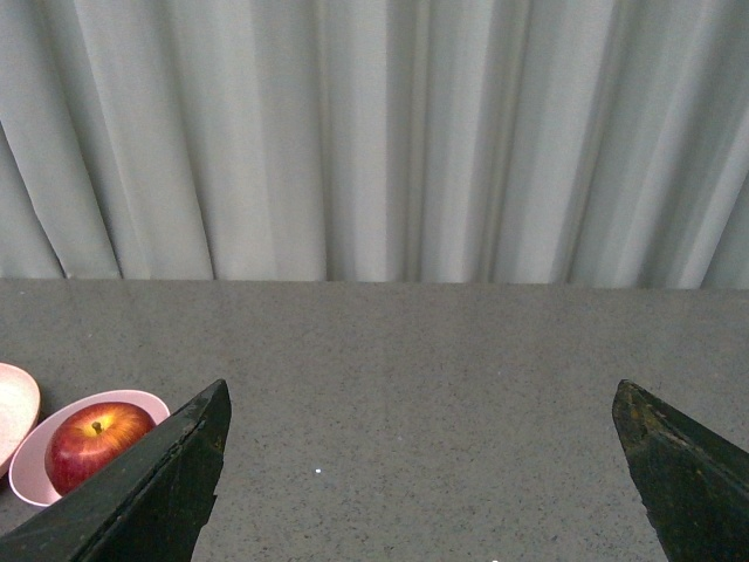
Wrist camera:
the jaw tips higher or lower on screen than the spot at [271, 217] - Lower.
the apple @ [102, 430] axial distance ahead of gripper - 0.173 m.
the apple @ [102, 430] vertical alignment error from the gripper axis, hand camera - Down by 0.201 m.
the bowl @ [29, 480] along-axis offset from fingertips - 0.173 m.
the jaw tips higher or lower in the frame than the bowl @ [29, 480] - Higher.
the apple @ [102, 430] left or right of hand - Left.
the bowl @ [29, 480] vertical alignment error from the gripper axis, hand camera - Down by 0.259 m.
